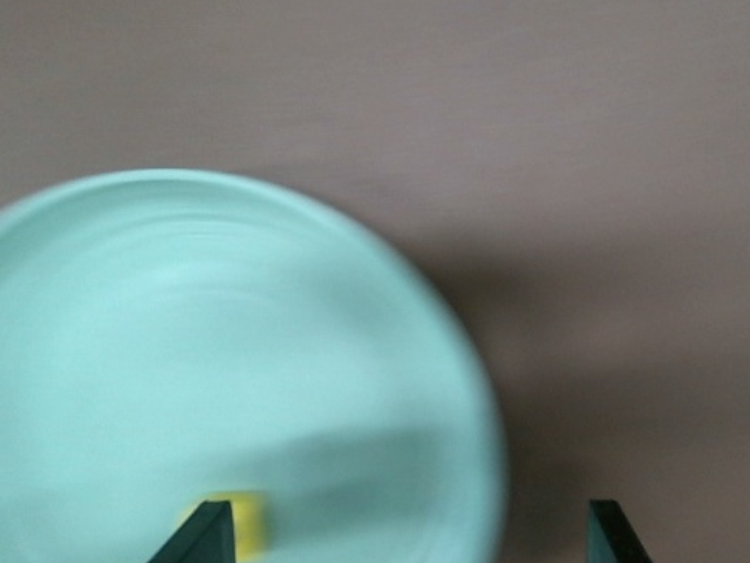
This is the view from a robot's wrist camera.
In the wrist camera image, does the gripper need to move up or down to point straight at the green plate at [183, 344]?
[a] up
[b] down
a
Could you tell me the side and height adjustment to line the gripper up with the yellow letter at [248, 522]?
[a] 6 centimeters right, 2 centimeters up
[b] 6 centimeters right, 2 centimeters down
[c] 6 centimeters left, 2 centimeters up
[d] 6 centimeters left, 2 centimeters down
d
Going 8 centimeters along the direction the fingers point: short of the green plate at [183, 344] still?
[a] Yes
[b] No
b
